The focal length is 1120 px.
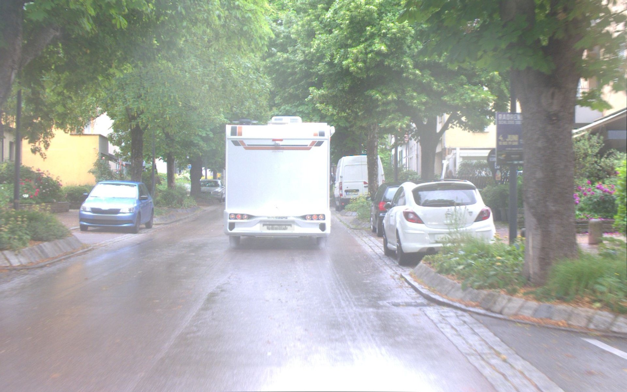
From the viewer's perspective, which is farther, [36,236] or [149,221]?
[149,221]

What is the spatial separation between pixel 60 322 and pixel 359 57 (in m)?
20.3

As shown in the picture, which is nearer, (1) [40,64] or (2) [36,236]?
(2) [36,236]

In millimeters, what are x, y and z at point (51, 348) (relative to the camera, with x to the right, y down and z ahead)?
(-2305, 1374, 9926)

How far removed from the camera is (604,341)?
10.5 m

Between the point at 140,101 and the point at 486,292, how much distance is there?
26.0m

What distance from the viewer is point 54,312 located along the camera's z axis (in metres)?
12.5

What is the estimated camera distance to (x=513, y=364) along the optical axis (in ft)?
30.7

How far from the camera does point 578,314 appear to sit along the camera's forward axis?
11331mm

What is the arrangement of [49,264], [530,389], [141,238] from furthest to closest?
[141,238] > [49,264] > [530,389]

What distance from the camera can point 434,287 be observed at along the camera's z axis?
49.3ft

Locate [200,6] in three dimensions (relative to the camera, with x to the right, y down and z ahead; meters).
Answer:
(-2.12, -3.52, 21.41)

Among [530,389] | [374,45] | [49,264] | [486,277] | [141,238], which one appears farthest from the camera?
[374,45]

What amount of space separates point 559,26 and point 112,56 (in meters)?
13.0

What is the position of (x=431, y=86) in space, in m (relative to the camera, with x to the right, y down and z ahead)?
(3.32, -2.91, 30.91)

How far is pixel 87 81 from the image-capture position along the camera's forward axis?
22.9 m

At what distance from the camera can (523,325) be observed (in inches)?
458

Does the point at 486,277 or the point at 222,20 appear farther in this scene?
the point at 222,20

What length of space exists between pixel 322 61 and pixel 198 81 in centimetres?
604

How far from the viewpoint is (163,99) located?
37834mm

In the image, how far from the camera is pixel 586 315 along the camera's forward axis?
11.2 meters

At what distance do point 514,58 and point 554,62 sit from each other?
460 mm

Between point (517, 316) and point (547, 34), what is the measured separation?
321 centimetres
